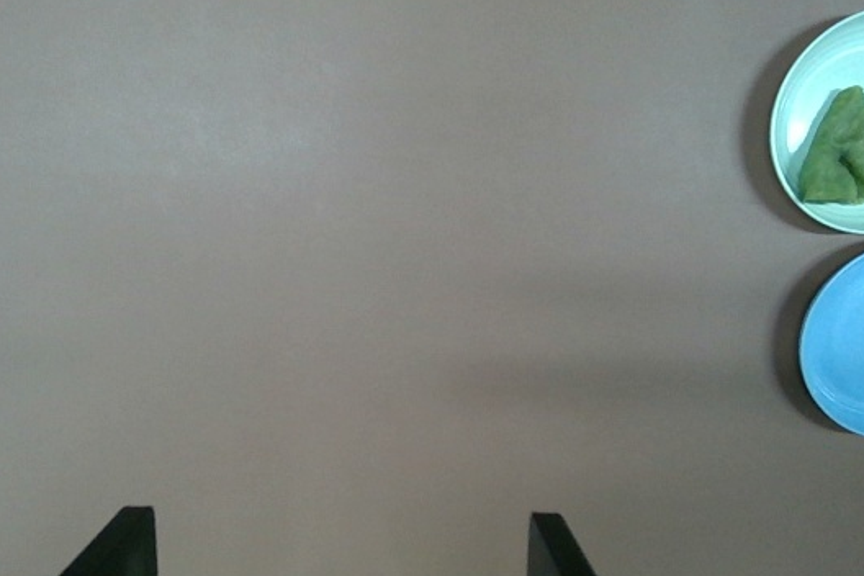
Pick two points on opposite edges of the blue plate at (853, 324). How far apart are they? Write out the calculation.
Real span ≈ 16.3 cm
Opposite edges: (850, 262), (850, 429)
Apparent span = 429 - 262 = 167 px
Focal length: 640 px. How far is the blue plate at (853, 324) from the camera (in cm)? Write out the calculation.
Depth = focal length × real span / apparent span = 640 × 16.3 / 167 = 62.5 cm
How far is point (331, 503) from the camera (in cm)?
65.8
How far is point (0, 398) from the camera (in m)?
0.651
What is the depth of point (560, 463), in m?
0.644
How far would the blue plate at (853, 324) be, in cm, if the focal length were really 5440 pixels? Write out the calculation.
Depth = focal length × real span / apparent span = 5440 × 16.3 / 167 = 531.0 cm
